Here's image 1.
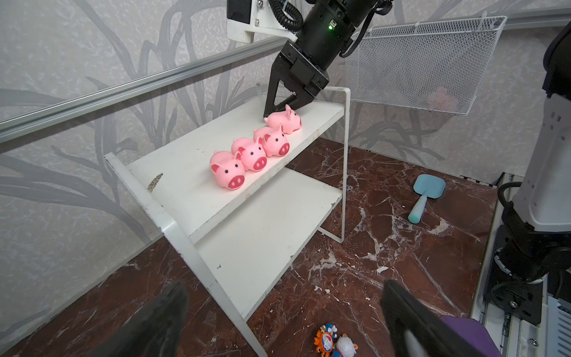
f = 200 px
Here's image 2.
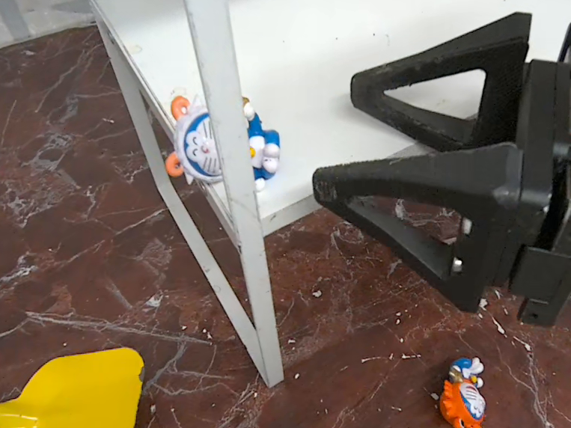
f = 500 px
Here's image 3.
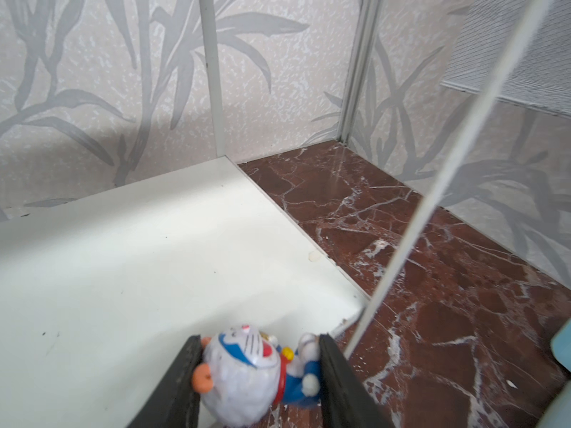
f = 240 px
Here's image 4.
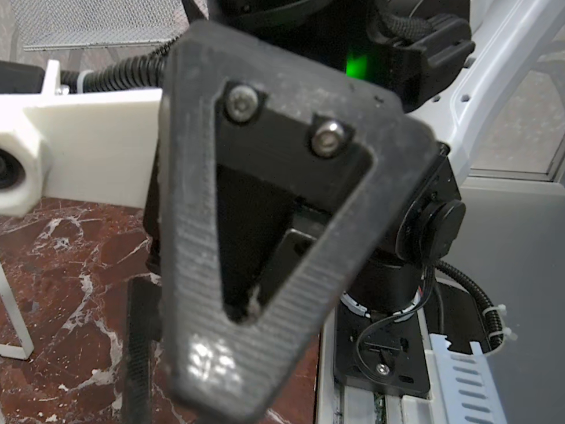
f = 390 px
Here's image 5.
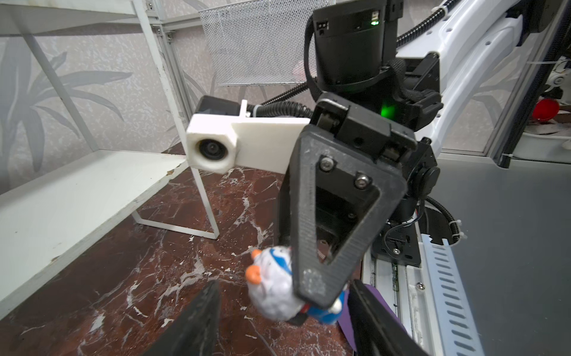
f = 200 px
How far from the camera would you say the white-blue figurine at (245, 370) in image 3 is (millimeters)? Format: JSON {"result_mm": 74}
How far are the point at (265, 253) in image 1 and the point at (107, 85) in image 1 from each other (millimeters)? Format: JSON {"result_mm": 519}
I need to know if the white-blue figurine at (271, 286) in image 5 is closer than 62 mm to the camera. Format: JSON {"result": false}
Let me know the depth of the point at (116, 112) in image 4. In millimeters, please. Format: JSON {"result_mm": 129}
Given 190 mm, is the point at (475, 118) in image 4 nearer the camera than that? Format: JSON {"result": false}
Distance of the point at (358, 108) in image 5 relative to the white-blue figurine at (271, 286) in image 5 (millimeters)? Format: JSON {"result_mm": 101}
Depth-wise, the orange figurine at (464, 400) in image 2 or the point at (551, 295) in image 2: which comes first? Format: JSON {"result": "point at (551, 295) in image 2"}
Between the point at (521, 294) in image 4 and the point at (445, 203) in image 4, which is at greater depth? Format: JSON {"result": "point at (521, 294) in image 4"}
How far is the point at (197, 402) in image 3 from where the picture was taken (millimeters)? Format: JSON {"result_mm": 81}
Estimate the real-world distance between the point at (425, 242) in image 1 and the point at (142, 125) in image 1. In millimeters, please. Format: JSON {"result_mm": 779}
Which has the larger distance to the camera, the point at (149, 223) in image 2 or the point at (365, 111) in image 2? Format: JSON {"result": "point at (149, 223) in image 2"}
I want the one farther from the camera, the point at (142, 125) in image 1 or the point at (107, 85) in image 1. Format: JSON {"result": "point at (142, 125) in image 1"}
